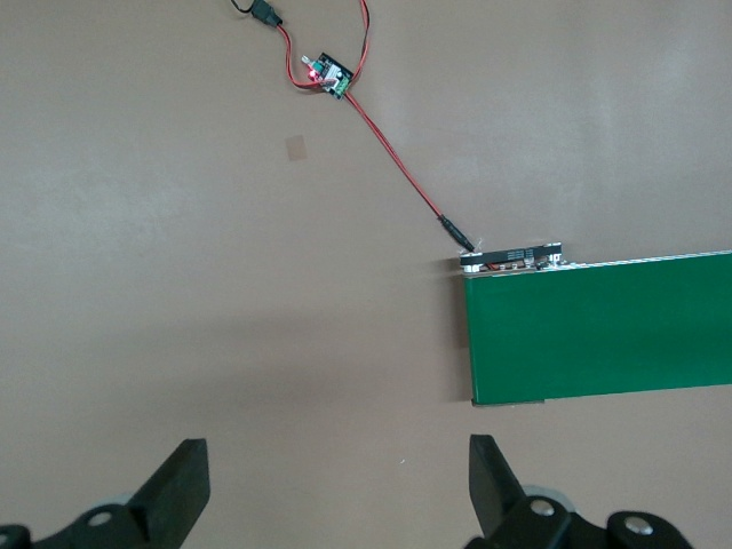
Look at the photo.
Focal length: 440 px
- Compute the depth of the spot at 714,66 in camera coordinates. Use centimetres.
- Approx. 51.6 cm.
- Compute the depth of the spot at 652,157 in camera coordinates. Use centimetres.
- Approx. 53.3 cm.
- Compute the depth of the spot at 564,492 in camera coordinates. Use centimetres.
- Approx. 59.1 cm.
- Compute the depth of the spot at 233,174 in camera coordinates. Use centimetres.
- Approx. 56.9 cm.
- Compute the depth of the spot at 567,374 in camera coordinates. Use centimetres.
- Approx. 50.0 cm.
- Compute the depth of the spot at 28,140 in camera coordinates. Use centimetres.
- Approx. 57.9 cm.
